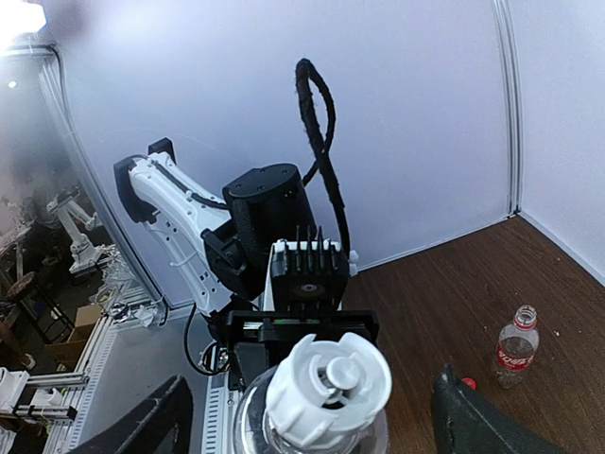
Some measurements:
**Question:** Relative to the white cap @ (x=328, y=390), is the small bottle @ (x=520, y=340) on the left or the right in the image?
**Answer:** Right

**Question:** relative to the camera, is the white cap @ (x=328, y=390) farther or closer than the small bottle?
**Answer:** Closer

